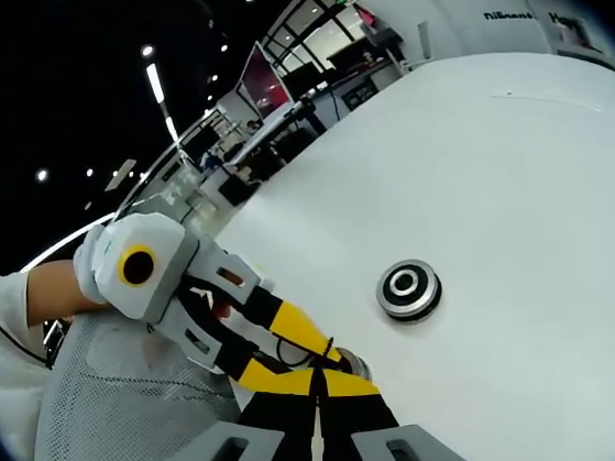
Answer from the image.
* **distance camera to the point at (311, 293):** 21.3 centimetres
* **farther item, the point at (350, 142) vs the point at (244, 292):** The point at (350, 142)
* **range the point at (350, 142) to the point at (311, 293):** 36.0 centimetres
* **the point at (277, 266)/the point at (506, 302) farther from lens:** The point at (277, 266)
